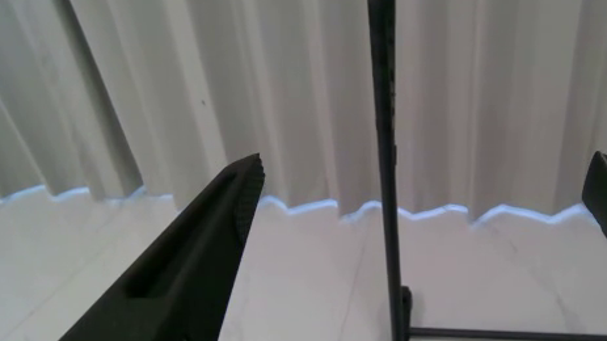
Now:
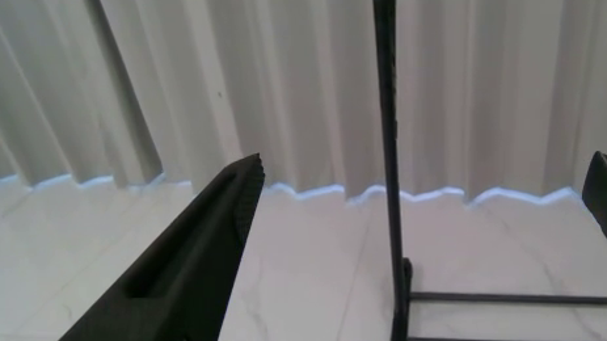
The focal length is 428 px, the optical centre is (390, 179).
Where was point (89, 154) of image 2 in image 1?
[63, 164]
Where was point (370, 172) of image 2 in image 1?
[366, 186]
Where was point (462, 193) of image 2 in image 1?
[465, 211]
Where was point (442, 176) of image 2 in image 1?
[444, 192]
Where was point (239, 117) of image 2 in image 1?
[224, 127]
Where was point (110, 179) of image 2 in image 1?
[86, 191]
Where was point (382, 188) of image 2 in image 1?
[378, 204]
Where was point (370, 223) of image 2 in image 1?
[366, 244]
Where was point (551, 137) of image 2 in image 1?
[564, 151]
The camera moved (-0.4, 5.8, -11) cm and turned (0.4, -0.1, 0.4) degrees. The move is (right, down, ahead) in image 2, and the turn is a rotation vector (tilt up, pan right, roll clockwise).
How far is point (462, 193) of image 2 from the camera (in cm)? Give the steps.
Match in image 1: (465, 211)
Lens distortion: small
Corrected for the turn = (465, 211) rotated by (-0.4, 0.1, -0.4) degrees = (466, 213)
Parallax in y = 213 - 193 = 20 px
Pixels from centre = 213 - 179 = 34 px
Depth = (focal length × move down - pixels from centre × move ahead) / parallax = (428 × 5.8 - 34 × (-11)) / 20 = (2482.4 - (-374)) / 20 = 2856.4 / 20 = 142.8 cm
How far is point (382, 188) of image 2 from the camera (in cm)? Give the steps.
Match in image 1: (378, 204)
Lens distortion: small
Corrected for the turn = (378, 204) rotated by (-0.4, 0.1, -0.4) degrees = (379, 207)
Parallax in y = 207 - 188 = 19 px
Pixels from centre = 207 - 179 = 28 px
Depth = (focal length × move down - pixels from centre × move ahead) / parallax = (428 × 5.8 - 28 × (-11)) / 19 = (2482.4 - (-308)) / 19 = 2790.4 / 19 = 146.9 cm
